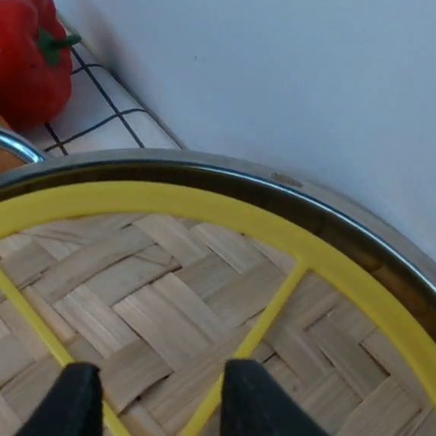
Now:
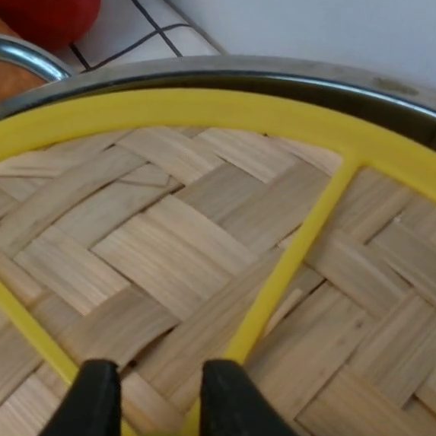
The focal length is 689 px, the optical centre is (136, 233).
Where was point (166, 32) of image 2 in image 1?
[124, 115]
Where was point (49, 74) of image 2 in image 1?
[27, 156]
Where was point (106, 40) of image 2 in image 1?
[74, 120]
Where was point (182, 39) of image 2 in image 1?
[138, 123]
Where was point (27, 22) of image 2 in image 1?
[10, 105]
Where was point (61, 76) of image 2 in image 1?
[36, 158]
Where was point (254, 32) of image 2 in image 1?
[195, 121]
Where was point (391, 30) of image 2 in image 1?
[290, 132]
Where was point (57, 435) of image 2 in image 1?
on the gripper
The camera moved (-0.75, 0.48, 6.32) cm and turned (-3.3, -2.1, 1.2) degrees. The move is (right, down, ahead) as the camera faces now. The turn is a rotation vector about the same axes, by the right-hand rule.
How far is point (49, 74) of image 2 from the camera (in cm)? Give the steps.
Match in image 1: (27, 156)
Lens distortion: small
With the camera's turn undone = (27, 156) rotated by (3.3, 2.1, -1.2) degrees = (50, 118)
Shift in y = 118 - 74 = 44 px
Pixels from centre = 118 - 233 = -115 px
Depth = (focal length · move down - pixels from centre · move ahead) / shift = (689 · 0.48 - (-115) · 6.32) / 44 = (330.72 - (-726.8)) / 44 = 1057.52 / 44 = 24.0 cm
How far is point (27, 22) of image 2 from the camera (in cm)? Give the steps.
Match in image 1: (10, 105)
Lens distortion: small
With the camera's turn undone = (10, 105) rotated by (3.3, 2.1, -1.2) degrees = (31, 67)
Shift in y = 67 - 22 = 45 px
Pixels from centre = 67 - 233 = -166 px
Depth = (focal length · move down - pixels from centre · move ahead) / shift = (689 · 0.48 - (-166) · 6.32) / 45 = (330.72 - (-1049.12)) / 45 = 1379.84 / 45 = 30.7 cm
